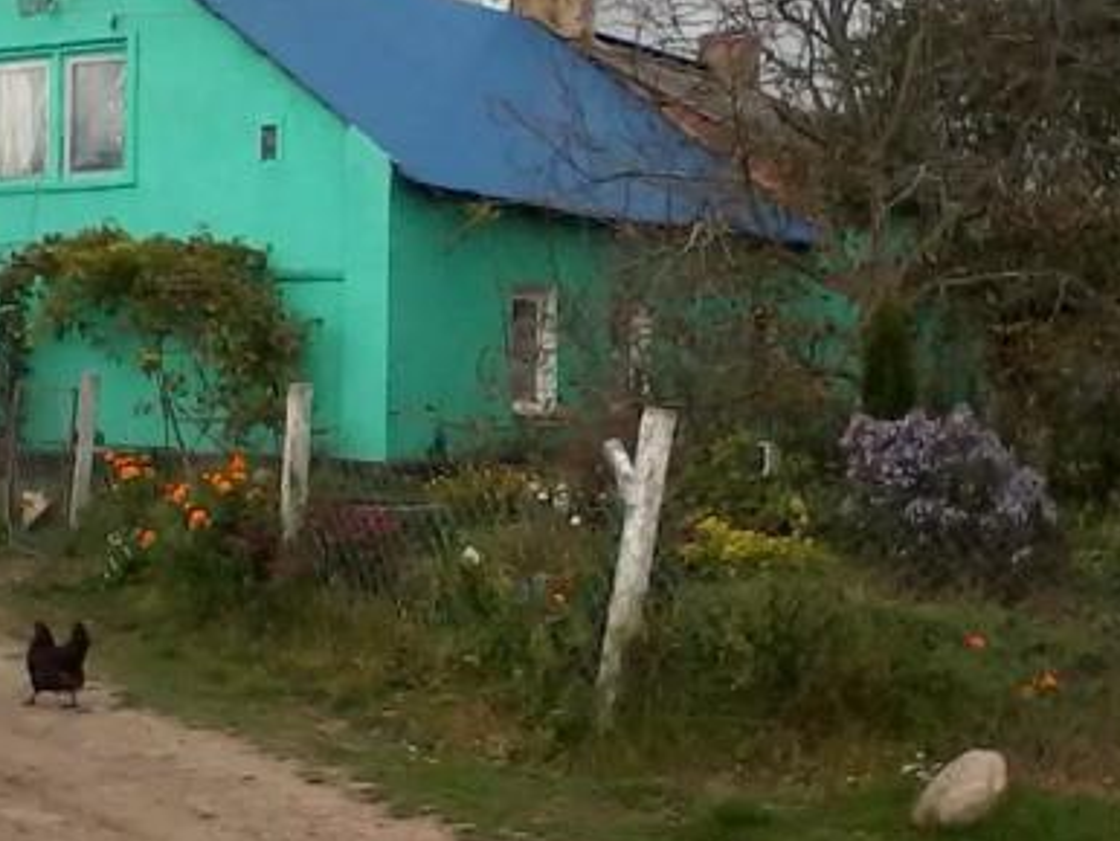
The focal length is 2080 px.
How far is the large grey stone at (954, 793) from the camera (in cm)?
759.8
